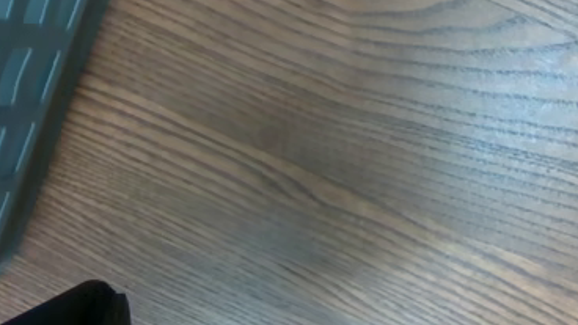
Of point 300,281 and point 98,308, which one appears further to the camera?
point 300,281

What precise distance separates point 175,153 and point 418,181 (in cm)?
13.6

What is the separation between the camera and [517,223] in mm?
265

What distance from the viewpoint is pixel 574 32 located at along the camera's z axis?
0.809 ft

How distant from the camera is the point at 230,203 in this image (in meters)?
0.30

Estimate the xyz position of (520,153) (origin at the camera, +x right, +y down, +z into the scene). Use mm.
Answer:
(125, -5, 260)

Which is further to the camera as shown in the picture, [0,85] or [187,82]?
[187,82]

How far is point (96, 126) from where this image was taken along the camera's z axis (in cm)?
30.5

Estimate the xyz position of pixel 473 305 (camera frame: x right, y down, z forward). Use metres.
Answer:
(0.103, 0.080, 0.276)

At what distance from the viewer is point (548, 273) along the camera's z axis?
0.27 meters

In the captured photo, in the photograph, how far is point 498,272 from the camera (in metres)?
0.27

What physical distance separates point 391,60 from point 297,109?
0.189ft

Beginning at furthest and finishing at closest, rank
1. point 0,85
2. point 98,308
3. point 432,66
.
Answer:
point 432,66
point 0,85
point 98,308

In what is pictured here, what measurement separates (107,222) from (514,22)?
9.94 inches

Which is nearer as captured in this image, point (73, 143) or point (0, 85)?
point (0, 85)

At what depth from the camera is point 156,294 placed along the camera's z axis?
0.31m

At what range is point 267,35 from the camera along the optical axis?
10.99 inches

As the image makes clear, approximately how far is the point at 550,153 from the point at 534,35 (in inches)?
2.51

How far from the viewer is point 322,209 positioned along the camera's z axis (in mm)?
286

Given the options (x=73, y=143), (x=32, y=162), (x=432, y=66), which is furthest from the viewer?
(x=73, y=143)

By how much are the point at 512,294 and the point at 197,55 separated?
0.717 ft

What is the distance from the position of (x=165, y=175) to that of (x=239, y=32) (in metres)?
0.09

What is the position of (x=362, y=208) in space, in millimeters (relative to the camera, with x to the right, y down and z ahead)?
(41, 25, 281)
